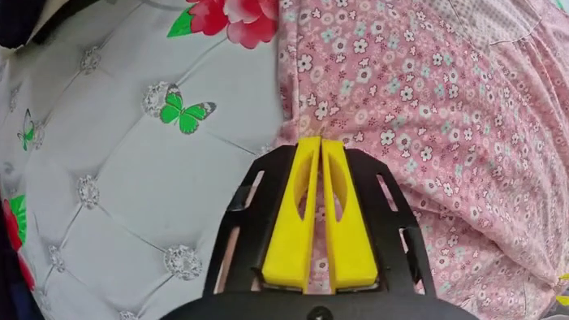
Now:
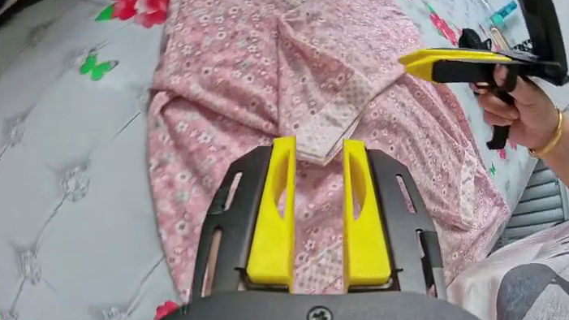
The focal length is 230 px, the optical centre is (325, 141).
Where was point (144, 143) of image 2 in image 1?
hidden
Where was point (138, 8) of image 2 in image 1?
[229, 14]
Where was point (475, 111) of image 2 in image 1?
out of view
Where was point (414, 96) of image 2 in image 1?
[554, 142]
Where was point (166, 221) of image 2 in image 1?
hidden
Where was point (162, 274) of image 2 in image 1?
out of view
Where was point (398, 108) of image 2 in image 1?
[542, 165]
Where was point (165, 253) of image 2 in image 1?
out of view
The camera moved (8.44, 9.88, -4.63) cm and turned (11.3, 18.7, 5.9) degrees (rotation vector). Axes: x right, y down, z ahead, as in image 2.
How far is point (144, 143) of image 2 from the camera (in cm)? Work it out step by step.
Match in image 1: hidden, so can't triangulate
Depth by eye ≈ 17.2 cm
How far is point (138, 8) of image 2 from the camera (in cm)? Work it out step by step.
Match in image 1: (229, 14)
Lens distortion: too large to triangulate
Depth by eye ≈ 20.0 cm
